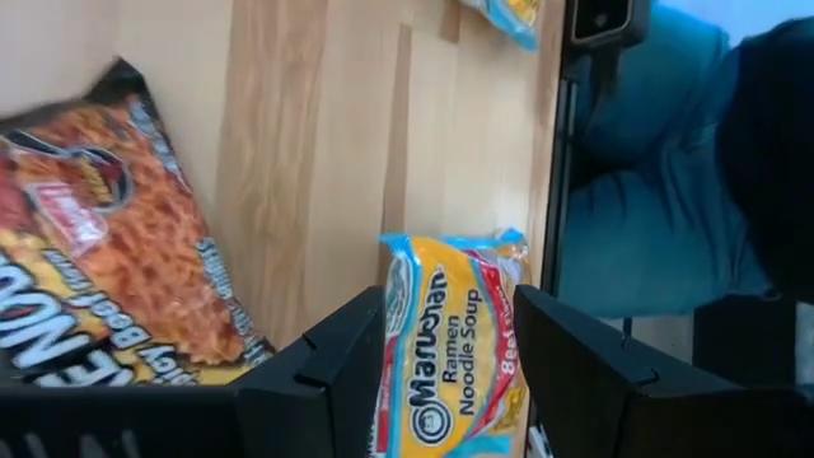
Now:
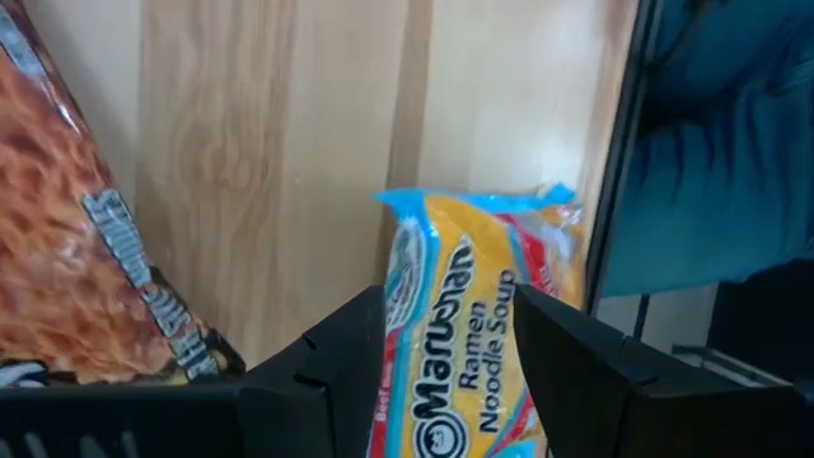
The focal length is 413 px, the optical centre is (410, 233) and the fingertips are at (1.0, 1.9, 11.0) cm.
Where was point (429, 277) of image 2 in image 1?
[416, 295]
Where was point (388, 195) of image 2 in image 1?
[383, 237]
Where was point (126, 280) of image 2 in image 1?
[219, 295]
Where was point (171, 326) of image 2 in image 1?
[243, 328]
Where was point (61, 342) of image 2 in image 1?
[184, 334]
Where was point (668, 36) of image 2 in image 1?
[581, 117]
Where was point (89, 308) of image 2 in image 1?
[199, 313]
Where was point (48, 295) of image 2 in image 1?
[177, 303]
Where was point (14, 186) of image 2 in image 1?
[161, 235]
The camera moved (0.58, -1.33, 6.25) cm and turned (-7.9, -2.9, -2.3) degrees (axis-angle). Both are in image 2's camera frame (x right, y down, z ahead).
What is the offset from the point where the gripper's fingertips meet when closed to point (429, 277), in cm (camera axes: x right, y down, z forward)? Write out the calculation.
Match in image 1: (416, 295)
Lens distortion: small
Without the rotation = (416, 295) rotated by (7.9, 2.9, 2.3) degrees = (435, 238)
Parallax in y = 238 - 277 = -39 px
Pixels from centre = 238 - 233 = 5 px
Depth = (focal length * move down - pixels from centre * move ahead) / parallax = (413 * (-1.33) - 5 * 6.25) / (-39) = (-549.29 - 31.25) / (-39) = -580.54 / (-39) = 14.9 cm
Right of the camera = (x - centre x) * depth / focal length = (429 - 410) * 14.9 / 413 = 0.7 cm
Down from the camera = (y - centre y) * depth / focal length = (277 - 233) * 14.9 / 413 = 1.6 cm
From the fingertips = (right, down, depth) - fingertips = (0.7, 1.6, 14.9) - (1.0, 1.9, 11.0) = (-0.3, -0.3, 3.9) cm
Between the fingers? no
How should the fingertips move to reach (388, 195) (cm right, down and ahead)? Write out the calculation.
Match in image 1: (383, 237)
Lens distortion: small
Without the rotation = (383, 237) rotated by (7.9, 2.9, 2.3) degrees = (405, 179)
Parallax in x = 405 - 388 = 17 px
Pixels from centre = 405 - 410 = -5 px
Depth = (focal length * move right - pixels from centre * move ahead) / parallax = (413 * 0.58 - (-5) * 6.25) / 17 = (239.54 - (-31.25)) / 17 = 270.79 / 17 = 15.9 cm
Right of the camera = (x - centre x) * depth / focal length = (388 - 410) * 15.9 / 413 = -0.8 cm
Down from the camera = (y - centre y) * depth / focal length = (195 - 233) * 15.9 / 413 = -1.5 cm
From the fingertips = (right, down, depth) - fingertips = (-0.8, -1.5, 15.9) - (1.0, 1.9, 11.0) = (-1.8, -3.4, 4.9) cm
Between the fingers? no
